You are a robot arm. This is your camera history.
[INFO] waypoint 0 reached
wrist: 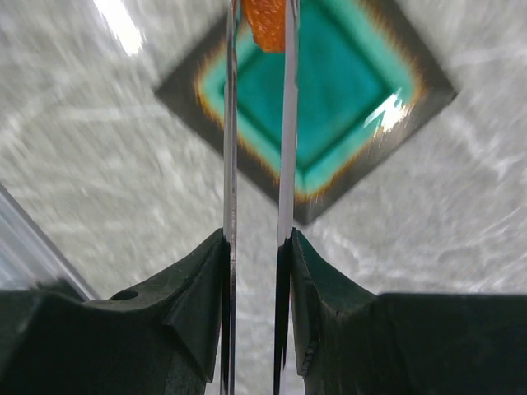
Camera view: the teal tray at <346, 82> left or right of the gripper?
right
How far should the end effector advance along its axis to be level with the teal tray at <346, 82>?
19.9 cm
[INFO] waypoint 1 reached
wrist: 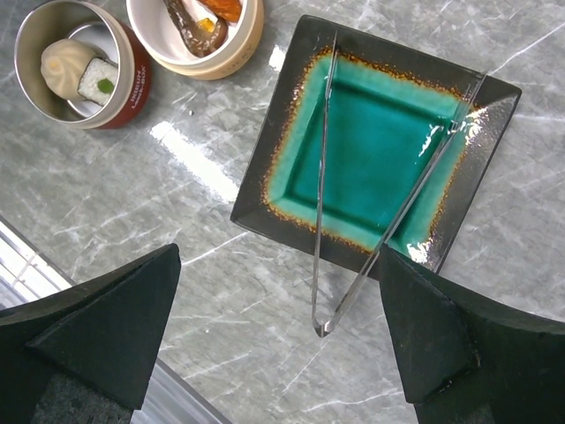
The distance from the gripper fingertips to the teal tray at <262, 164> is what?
20.0 cm
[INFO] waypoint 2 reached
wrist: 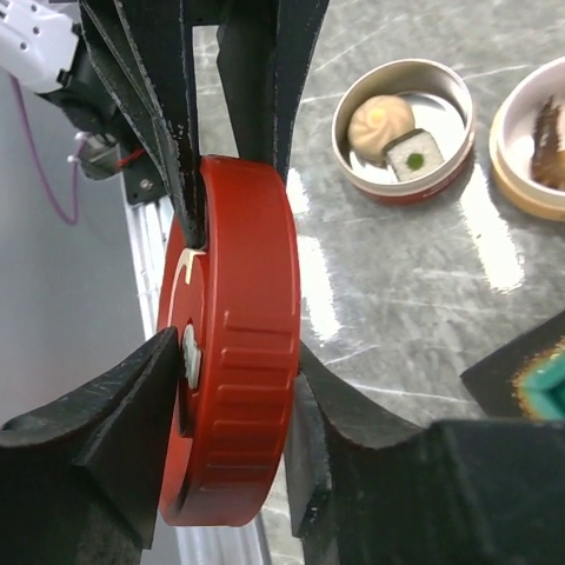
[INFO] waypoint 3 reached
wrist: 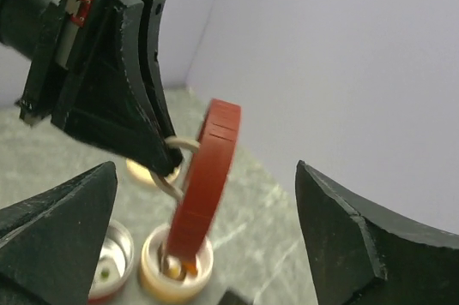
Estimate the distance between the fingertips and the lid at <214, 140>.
5.0 cm
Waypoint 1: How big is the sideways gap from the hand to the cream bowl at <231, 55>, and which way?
left by 4.7 cm
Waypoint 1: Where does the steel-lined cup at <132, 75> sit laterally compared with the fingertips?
left by 14.4 cm
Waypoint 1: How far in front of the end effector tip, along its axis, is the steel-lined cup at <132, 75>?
22.2 cm
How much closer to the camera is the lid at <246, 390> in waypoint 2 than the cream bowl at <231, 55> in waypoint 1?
20.5 cm
